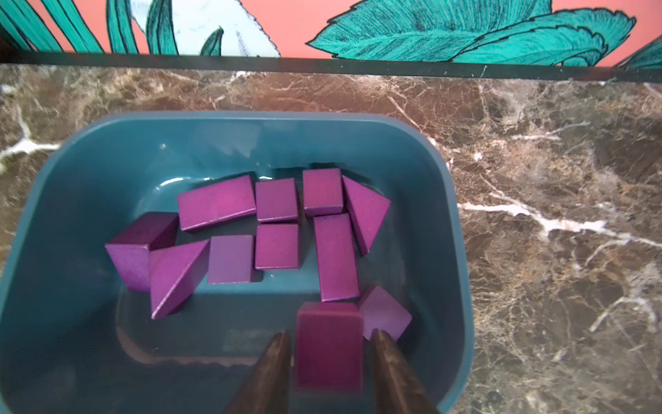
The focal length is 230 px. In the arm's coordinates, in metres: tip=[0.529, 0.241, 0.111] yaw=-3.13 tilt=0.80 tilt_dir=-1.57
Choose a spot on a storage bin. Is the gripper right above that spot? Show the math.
Storage bin: pixel (90, 171)
Spot straight below the gripper: (329, 345)
Gap right in the picture ≈ -0.157 m
Gap up in the picture ≈ 0.090 m
Picture right, in the arm's axes = (cos(yaw), sin(yaw)) = (cos(-3.13), sin(-3.13)) = (-1.000, -0.012)
Picture up, in the arm's axes = (-sin(yaw), cos(yaw)) = (0.012, -1.000)
Move = gap right * picture right + gap up * picture up = -0.157 * (-1.000, -0.012) + 0.090 * (0.012, -1.000) = (0.158, -0.088) m
Target = tip + move = (0.529, 0.241) + (0.158, -0.088) = (0.687, 0.153) m
Length of the move = sqrt(0.158^2 + (-0.088)^2) = 0.181 m
Lined up (within 0.02 m)? 0.181 >= 0.02, so no
